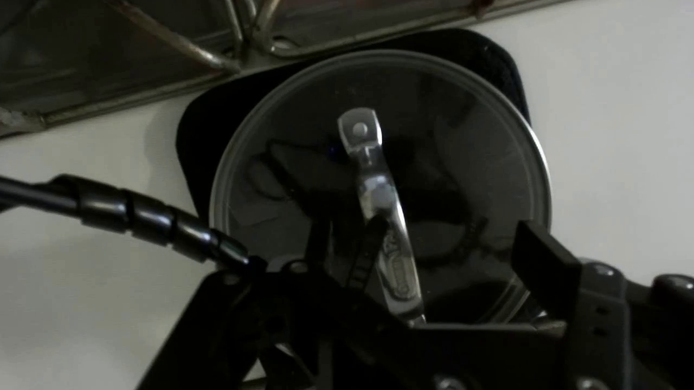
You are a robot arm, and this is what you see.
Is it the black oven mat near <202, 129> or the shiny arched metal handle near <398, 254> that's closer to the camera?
The shiny arched metal handle
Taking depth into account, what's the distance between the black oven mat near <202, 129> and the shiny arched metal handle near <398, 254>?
11.5 centimeters
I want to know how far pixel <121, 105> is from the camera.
20.5 centimeters
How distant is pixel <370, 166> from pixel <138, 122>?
12.7 centimeters
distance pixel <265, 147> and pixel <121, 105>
8.0 centimeters
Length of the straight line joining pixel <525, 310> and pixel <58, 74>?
27.3 centimeters
